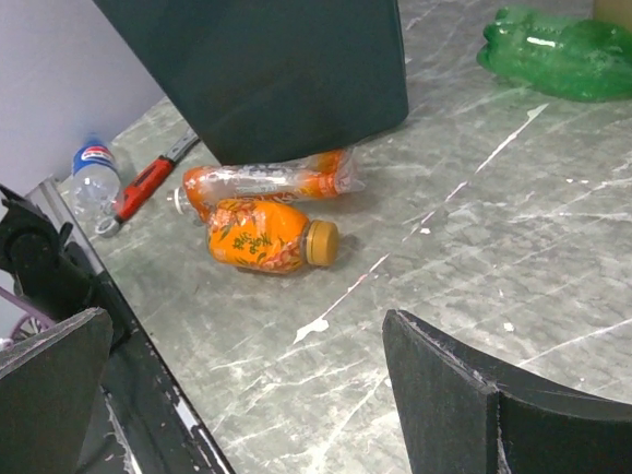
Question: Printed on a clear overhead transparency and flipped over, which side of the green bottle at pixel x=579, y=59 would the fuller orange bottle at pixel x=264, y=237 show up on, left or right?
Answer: right

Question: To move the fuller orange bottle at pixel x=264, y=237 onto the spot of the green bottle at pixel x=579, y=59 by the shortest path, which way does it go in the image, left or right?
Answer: right

